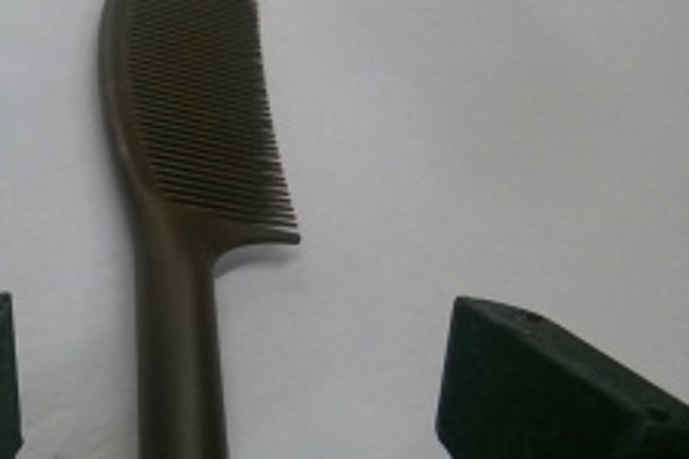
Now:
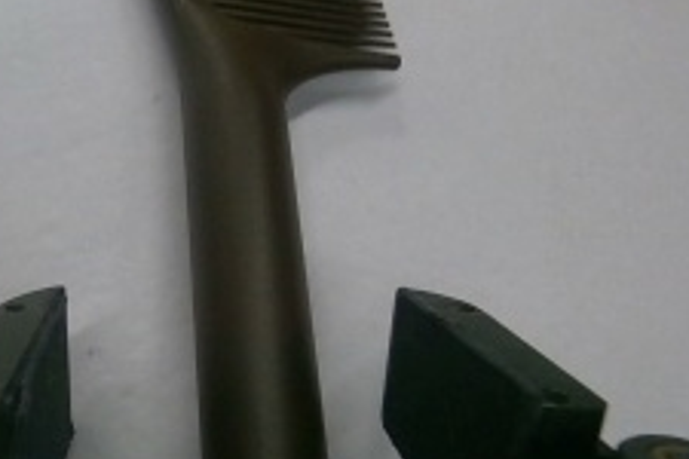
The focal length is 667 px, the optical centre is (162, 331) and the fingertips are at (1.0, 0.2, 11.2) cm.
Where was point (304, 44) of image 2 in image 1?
[226, 222]
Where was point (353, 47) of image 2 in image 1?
[264, 226]
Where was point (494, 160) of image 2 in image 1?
[371, 316]
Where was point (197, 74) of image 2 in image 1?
[146, 244]
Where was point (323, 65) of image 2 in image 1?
[240, 239]
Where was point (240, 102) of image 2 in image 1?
[178, 269]
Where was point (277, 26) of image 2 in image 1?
[205, 207]
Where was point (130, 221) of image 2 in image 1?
[90, 353]
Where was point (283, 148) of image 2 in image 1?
[209, 300]
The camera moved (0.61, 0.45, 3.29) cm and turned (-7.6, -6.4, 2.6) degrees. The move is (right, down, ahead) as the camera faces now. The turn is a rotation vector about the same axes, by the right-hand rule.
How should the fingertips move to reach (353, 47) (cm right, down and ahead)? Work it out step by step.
In image 1: (264, 226)
Lens distortion: small
Corrected for the turn = (264, 226) rotated by (7.6, 6.4, -2.6) degrees = (339, 122)
Disparity in y = 122 - 47 = 75 px
Pixels from centre = 122 - 331 = -209 px
Depth = (focal length * move down - pixels from centre * move ahead) / disparity = (667 * 0.45 - (-209) * 3.29) / 75 = (300.15 - (-687.61)) / 75 = 987.76 / 75 = 13.2 cm
Right of the camera = (x - centre x) * depth / focal length = (353 - 162) * 13.2 / 667 = 3.8 cm
Down from the camera = (y - centre y) * depth / focal length = (47 - 331) * 13.2 / 667 = -5.6 cm
From the fingertips = (right, down, depth) - fingertips = (3.8, -5.6, 13.2) - (1.0, 0.2, 11.2) = (2.8, -5.8, 2.0) cm
Is that point where the fingertips would close? no
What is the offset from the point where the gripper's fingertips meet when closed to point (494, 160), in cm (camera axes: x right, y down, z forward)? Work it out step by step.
In image 1: (371, 316)
Lens distortion: small
Corrected for the turn = (371, 316) rotated by (7.6, 6.4, -2.6) degrees = (457, 212)
Disparity in y = 212 - 160 = 52 px
Pixels from centre = 212 - 331 = -119 px
Depth = (focal length * move down - pixels from centre * move ahead) / disparity = (667 * 0.45 - (-119) * 3.29) / 52 = (300.15 - (-391.51)) / 52 = 691.66 / 52 = 13.3 cm
Right of the camera = (x - centre x) * depth / focal length = (494 - 162) * 13.3 / 667 = 6.6 cm
Down from the camera = (y - centre y) * depth / focal length = (160 - 331) * 13.3 / 667 = -3.4 cm
From the fingertips = (right, down, depth) - fingertips = (6.6, -3.4, 13.3) - (1.0, 0.2, 11.2) = (5.6, -3.6, 2.1) cm
Is that point where the fingertips would close? no
